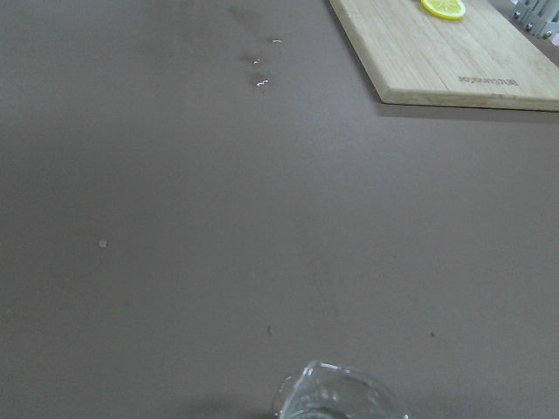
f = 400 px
the spot at pixel [82, 52] range from camera: 355 mm.
the spot at pixel [421, 219]–the spot at pixel [443, 86] distance: 167 mm.
range to the spot at pixel [329, 242]: 266 mm.
range to the spot at pixel [452, 372]: 222 mm.
depth of the spot at pixel [443, 86]: 390 mm.
depth reading for the spot at pixel [421, 219]: 294 mm.
the spot at pixel [423, 237] depth (from camera): 283 mm.
